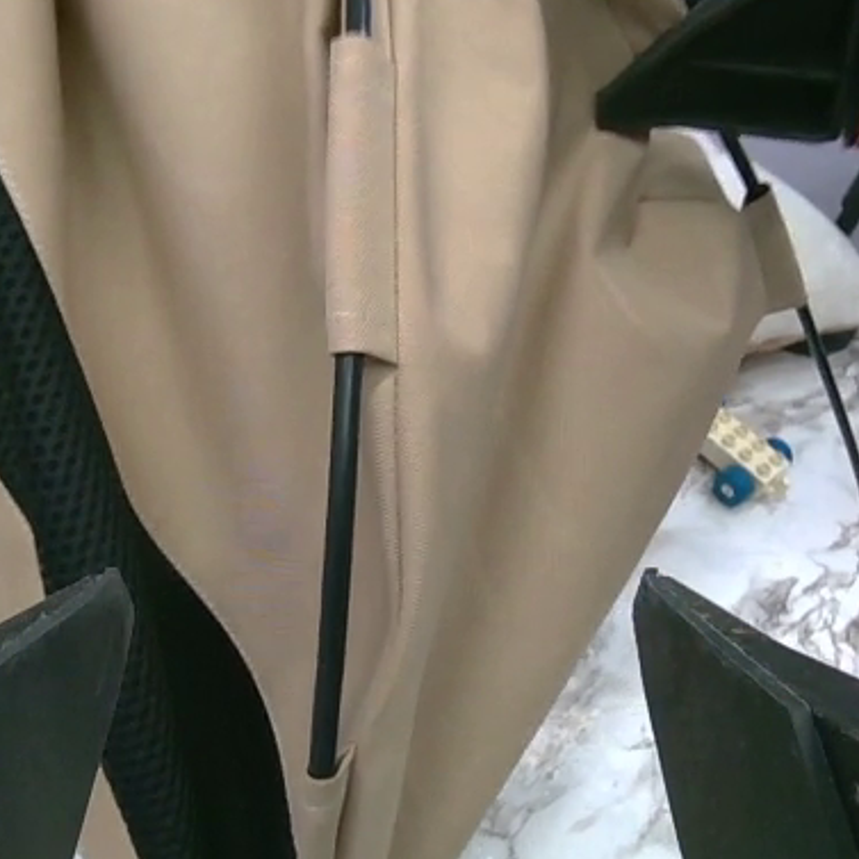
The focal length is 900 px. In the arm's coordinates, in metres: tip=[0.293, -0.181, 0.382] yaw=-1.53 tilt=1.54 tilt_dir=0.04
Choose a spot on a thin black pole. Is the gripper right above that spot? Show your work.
Thin black pole: at (324, 759)
Spot straight below the gripper: (350, 787)
Error right in the image: about -0.007 m
Error up in the image: about 0.003 m
Image right, in the arm's axes = (cos(yaw), sin(yaw)) = (cos(-1.53), sin(-1.53)) = (0.041, -0.999)
Image up, in the arm's axes = (-sin(yaw), cos(yaw)) = (0.999, 0.041)
Move = error right * image right + error up * image up = -0.007 * (0.041, -0.999) + 0.003 * (0.999, 0.041) = (0.003, 0.007) m
New position = tip + move = (0.293, -0.181) + (0.003, 0.007) = (0.296, -0.174) m
Distance to move = sqrt(0.003^2 + 0.007^2) = 0.008 m
Lined up (within 0.02 m)? 0.008 < 0.02, so yes
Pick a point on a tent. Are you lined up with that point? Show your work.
Tent: at (76, 110)
Spot straight below the gripper: (350, 787)
Error right in the image: about -0.086 m
Error up in the image: about 0.151 m
Image right, in the arm's axes = (cos(yaw), sin(yaw)) = (cos(-1.53), sin(-1.53)) = (0.041, -0.999)
Image up, in the arm's axes = (-sin(yaw), cos(yaw)) = (0.999, 0.041)
Move = error right * image right + error up * image up = -0.086 * (0.041, -0.999) + 0.151 * (0.999, 0.041) = (0.147, 0.092) m
New position = tip + move = (0.293, -0.181) + (0.147, 0.092) = (0.440, -0.089) m
Distance to move = sqrt(0.147^2 + 0.092^2) = 0.173 m
Lined up (within 0.02 m)? 0.173 >= 0.02, so no
